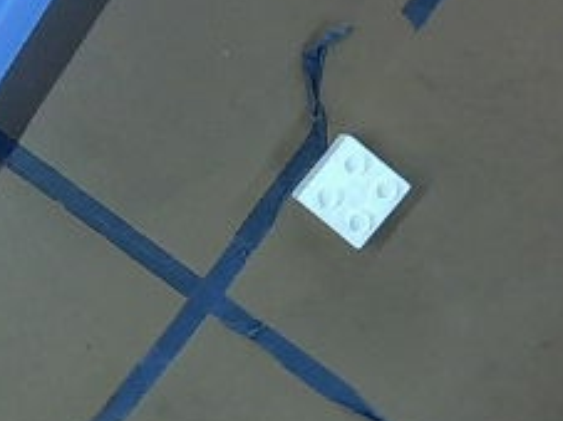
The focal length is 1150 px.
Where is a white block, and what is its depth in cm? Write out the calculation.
Position in the image: (350, 189)
Opposite edges: (319, 163), (386, 218)
Apparent span = √((386 − 319)² + (218 − 163)²) = 87 px
Physical span ≈ 3.4 cm
Depth = focal length × physical span / apparent span = 1150 × 3.4 / 87 = 44.9 cm
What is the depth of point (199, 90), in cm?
45.5
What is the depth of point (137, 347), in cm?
46.9
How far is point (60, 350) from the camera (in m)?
0.469
